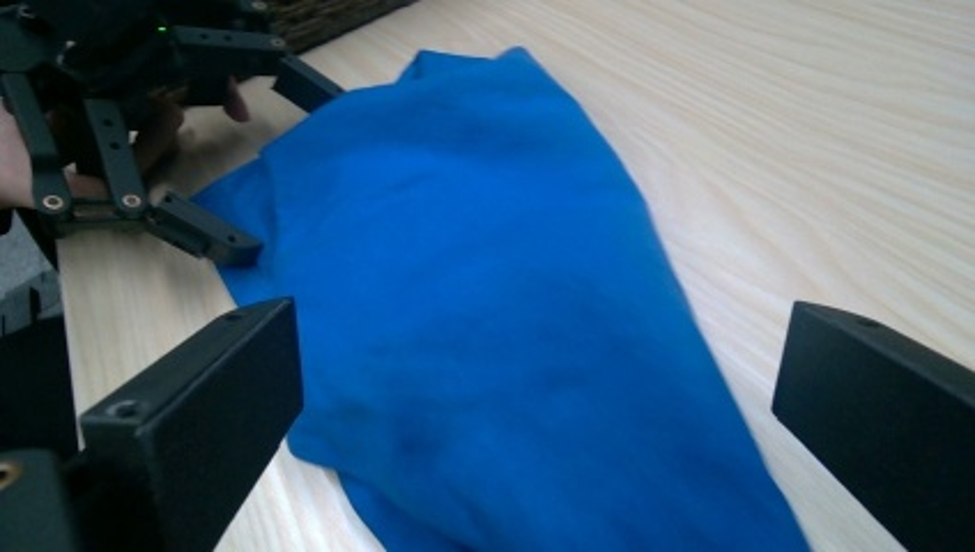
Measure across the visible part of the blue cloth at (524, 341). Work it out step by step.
True size ≈ 14.2 cm
Edge pixels: (293, 452), (671, 272)
Size in the image = √((671 − 293)² + (452 − 272)²) = 419 px
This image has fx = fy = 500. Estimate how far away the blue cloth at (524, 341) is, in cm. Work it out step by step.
Depth = focal length × true size ÷ size in the image = 500 × 14.2 ÷ 419 = 16.9 cm
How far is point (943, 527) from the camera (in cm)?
6.5
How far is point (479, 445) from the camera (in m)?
0.15
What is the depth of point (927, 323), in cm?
15.7
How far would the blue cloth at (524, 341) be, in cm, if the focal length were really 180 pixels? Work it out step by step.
Depth = focal length × true size ÷ size in the image = 180 × 14.2 ÷ 419 = 6.1 cm
